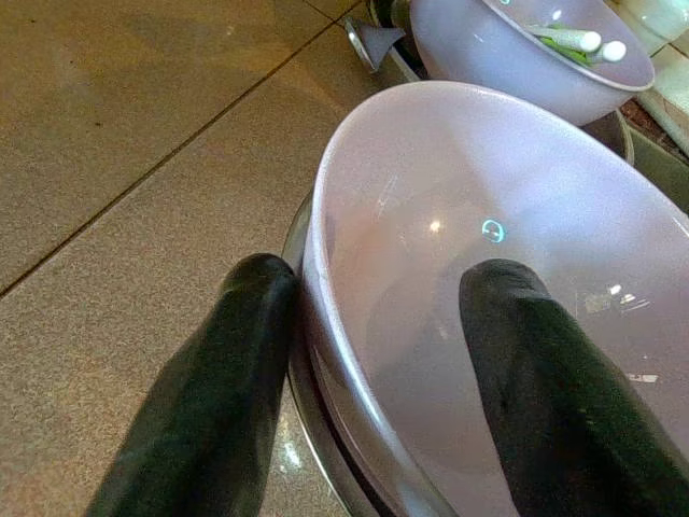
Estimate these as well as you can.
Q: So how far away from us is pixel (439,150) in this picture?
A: 14.3 centimeters
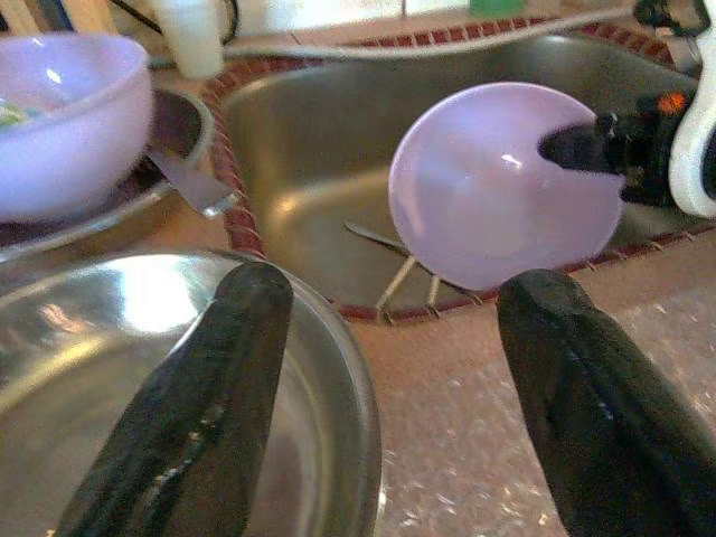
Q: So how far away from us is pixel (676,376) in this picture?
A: 16.2 centimeters
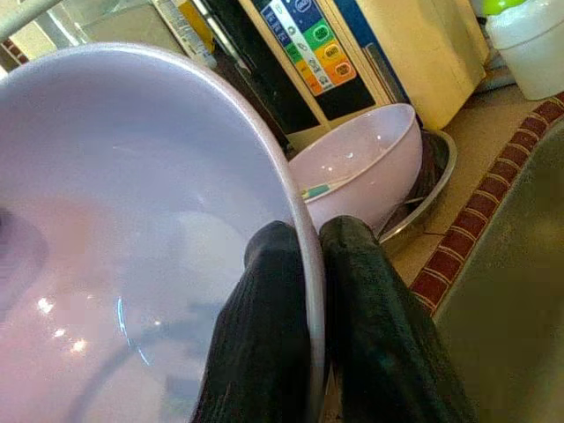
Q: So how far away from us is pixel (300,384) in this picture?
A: 5.9 centimeters
